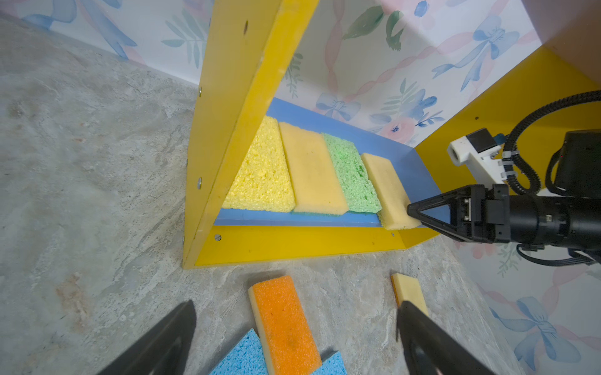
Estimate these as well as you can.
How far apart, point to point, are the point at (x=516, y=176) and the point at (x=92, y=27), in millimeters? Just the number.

720

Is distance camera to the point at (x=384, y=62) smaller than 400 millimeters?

nope

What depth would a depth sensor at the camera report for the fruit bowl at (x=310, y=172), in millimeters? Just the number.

can't see any fruit bowl

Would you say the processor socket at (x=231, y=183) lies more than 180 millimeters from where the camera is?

can't see any processor socket

